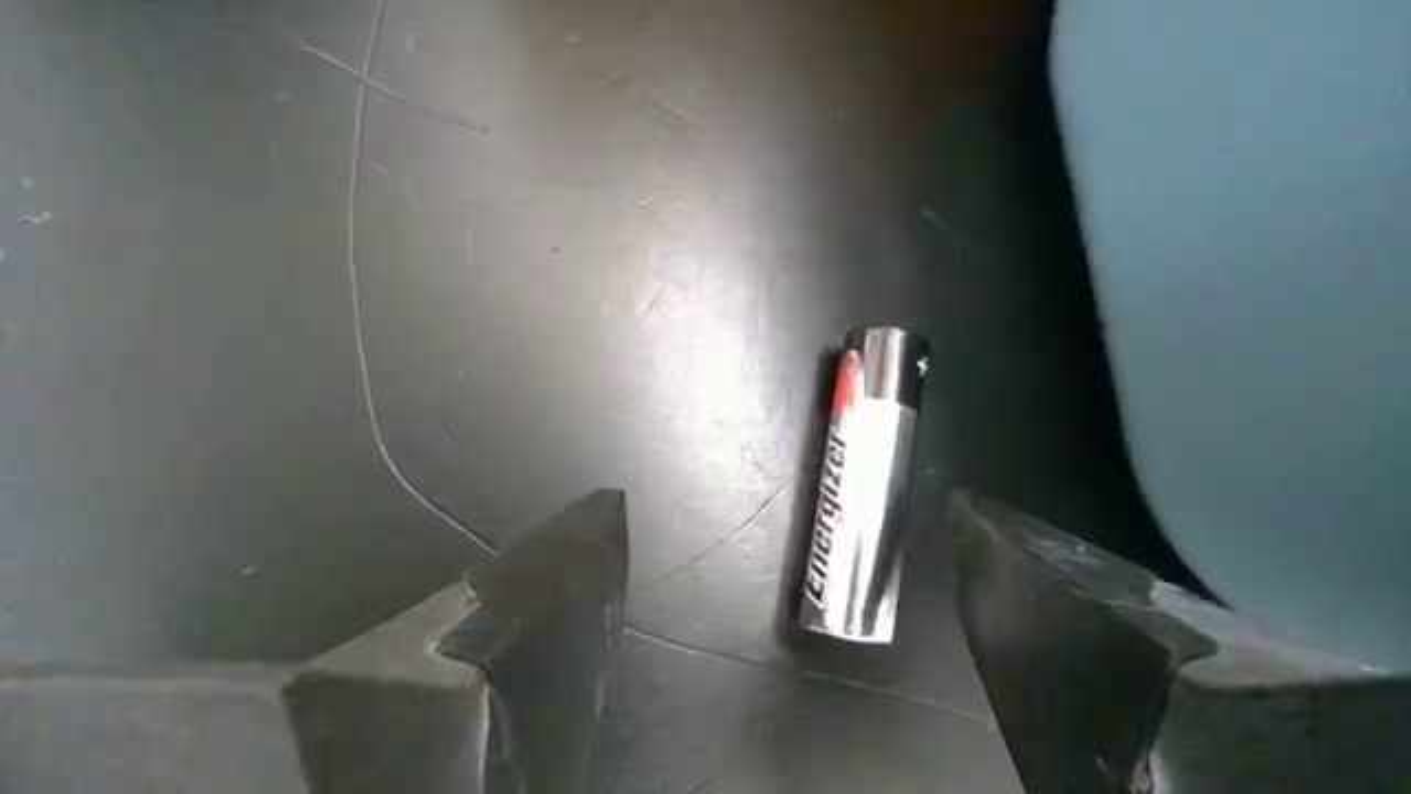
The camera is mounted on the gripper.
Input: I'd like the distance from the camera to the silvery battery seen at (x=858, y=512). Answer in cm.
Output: It's roughly 11.7 cm from the lens.
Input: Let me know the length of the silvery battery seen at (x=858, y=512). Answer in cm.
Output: Looks like 5.2 cm.
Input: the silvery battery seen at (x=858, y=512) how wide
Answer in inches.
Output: Looks like 0.6 in.
